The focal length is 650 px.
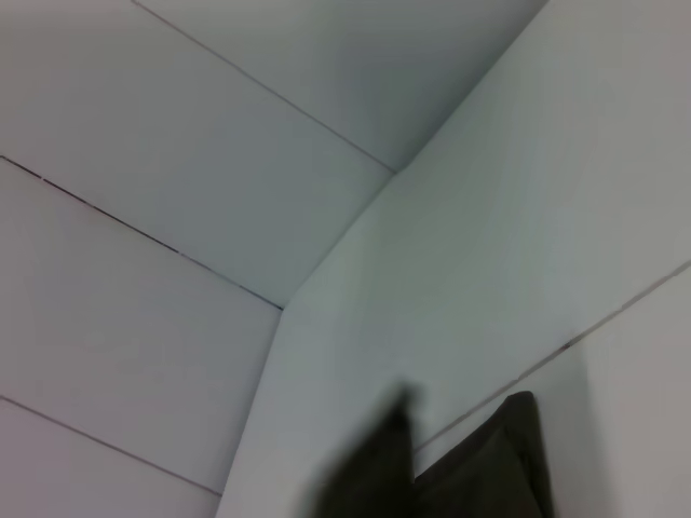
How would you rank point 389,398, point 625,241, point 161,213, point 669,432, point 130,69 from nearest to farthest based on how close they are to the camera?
point 669,432, point 625,241, point 389,398, point 130,69, point 161,213

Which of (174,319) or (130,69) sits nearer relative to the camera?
(130,69)

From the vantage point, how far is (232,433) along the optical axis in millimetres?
1102

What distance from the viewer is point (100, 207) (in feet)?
3.700

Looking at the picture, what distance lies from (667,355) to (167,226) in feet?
3.114

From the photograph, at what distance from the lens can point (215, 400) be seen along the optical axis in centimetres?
111.5

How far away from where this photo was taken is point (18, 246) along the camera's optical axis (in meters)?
1.044

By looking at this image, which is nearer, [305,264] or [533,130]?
[533,130]

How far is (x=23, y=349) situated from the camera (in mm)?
981

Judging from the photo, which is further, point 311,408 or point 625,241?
point 311,408

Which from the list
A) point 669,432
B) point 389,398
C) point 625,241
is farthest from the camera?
point 389,398

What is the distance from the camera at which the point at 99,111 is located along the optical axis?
1023 millimetres

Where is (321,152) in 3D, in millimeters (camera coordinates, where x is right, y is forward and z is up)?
(-49, 1054, 176)

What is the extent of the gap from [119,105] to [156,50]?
116 mm

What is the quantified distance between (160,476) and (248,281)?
1.273 ft

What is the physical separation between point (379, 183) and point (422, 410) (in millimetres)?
575

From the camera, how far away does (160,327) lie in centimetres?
111.9

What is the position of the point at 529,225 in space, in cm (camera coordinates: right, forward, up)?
(15.7, 57.7, 3.2)

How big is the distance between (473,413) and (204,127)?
707 millimetres

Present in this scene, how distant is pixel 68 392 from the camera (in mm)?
988

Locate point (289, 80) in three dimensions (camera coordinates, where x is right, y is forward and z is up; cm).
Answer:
(-9.2, 97.3, 26.9)

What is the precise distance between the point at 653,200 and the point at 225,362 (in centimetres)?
86.8

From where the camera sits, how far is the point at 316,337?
0.996 metres
